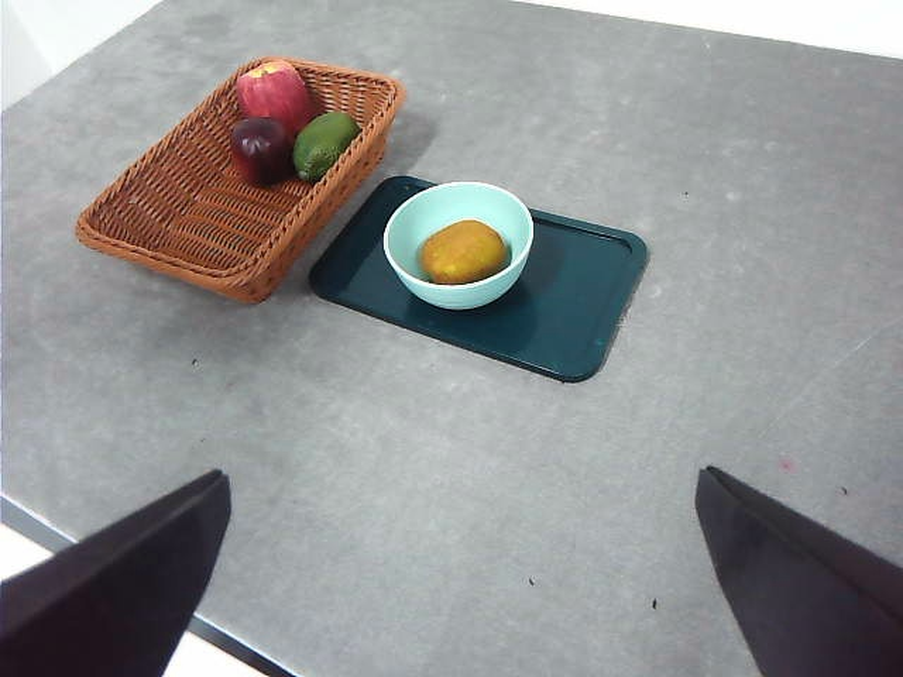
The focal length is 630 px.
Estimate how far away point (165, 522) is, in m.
0.100
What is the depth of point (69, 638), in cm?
8.1
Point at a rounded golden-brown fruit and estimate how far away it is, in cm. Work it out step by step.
Location: (464, 250)
Opposite edges: (422, 271), (501, 237)
Size in pixels = √((501 - 422)² + (271 - 237)²) = 86 px
Actual size ≈ 7.1 cm
Depth = focal length · actual size / size in pixels = 630 · 7.1 / 86 = 52.0 cm
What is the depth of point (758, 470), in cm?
42.9
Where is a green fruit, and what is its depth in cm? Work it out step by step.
Location: (325, 144)
Opposite edges: (296, 171), (346, 114)
Size in pixels = √((346 - 296)² + (171 - 114)²) = 76 px
Actual size ≈ 7.4 cm
Depth = focal length · actual size / size in pixels = 630 · 7.4 / 76 = 61.3 cm
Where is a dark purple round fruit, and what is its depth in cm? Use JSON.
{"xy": [260, 147], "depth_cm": 59.1}
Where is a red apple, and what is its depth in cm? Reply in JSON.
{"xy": [274, 93], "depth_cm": 62.2}
